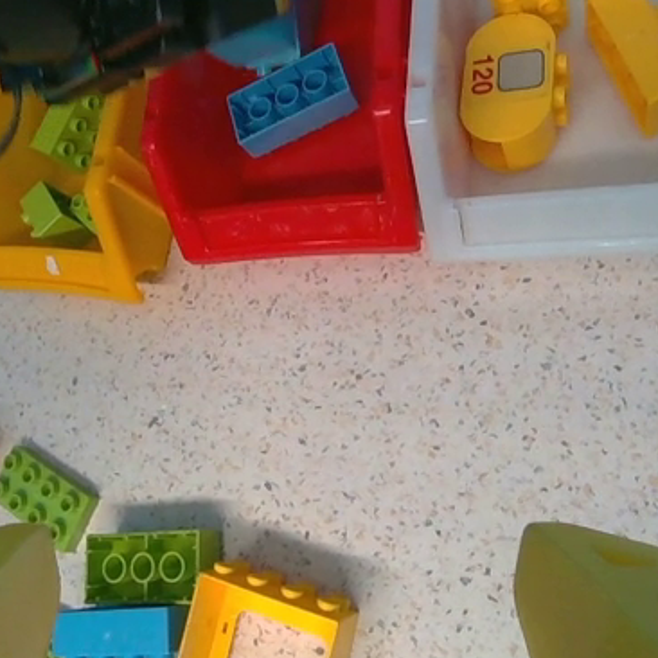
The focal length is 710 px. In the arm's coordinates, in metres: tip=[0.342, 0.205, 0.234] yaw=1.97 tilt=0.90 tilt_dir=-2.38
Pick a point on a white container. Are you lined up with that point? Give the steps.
White container: pixel (595, 218)
Spot straight below the gripper: (511, 556)
Error right in the image ≈ 0.052 m
Error up in the image ≈ 0.120 m
Image right, in the arm's axes = (cos(yaw), sin(yaw)) = (cos(1.97), sin(1.97)) = (-0.389, 0.921)
Image up, in the arm's axes = (-sin(yaw), cos(yaw)) = (-0.921, -0.389)
Move = error right · image right + error up · image up = 0.052 · (-0.389, 0.921) + 0.120 · (-0.921, -0.389) = (-0.131, 0.001) m
New position = tip + move = (0.342, 0.205) + (-0.131, 0.001) = (0.211, 0.206) m
Length of the move = √((-0.131)² + 0.001²) = 0.131 m
Lined up (within 0.02 m)? 0.131 ≥ 0.02, so no
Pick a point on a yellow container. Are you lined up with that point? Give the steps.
Yellow container: pixel (47, 268)
Spot straight below the gripper: (511, 556)
Error right in the image ≈ -0.218 m
Error up in the image ≈ 0.150 m
Image right, in the arm's axes = (cos(yaw), sin(yaw)) = (cos(1.97), sin(1.97)) = (-0.389, 0.921)
Image up, in the arm's axes = (-sin(yaw), cos(yaw)) = (-0.921, -0.389)
Move = error right · image right + error up · image up = -0.218 · (-0.389, 0.921) + 0.150 · (-0.921, -0.389) = (-0.053, -0.259) m
New position = tip + move = (0.342, 0.205) + (-0.053, -0.259) = (0.289, -0.054) m
Length of the move = √((-0.053)² + (-0.259)²) = 0.264 m
Lined up (within 0.02 m)? 0.264 ≥ 0.02, so no
